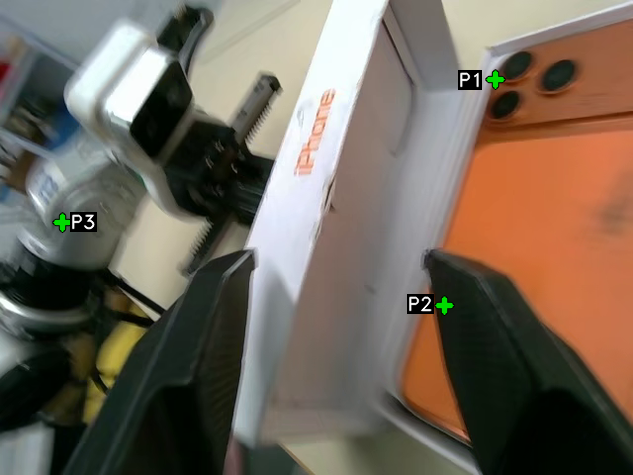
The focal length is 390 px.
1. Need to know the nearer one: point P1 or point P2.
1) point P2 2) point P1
1)
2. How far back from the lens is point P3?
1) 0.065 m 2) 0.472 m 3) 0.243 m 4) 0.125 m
3)
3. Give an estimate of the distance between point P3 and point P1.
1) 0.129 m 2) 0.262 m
2)
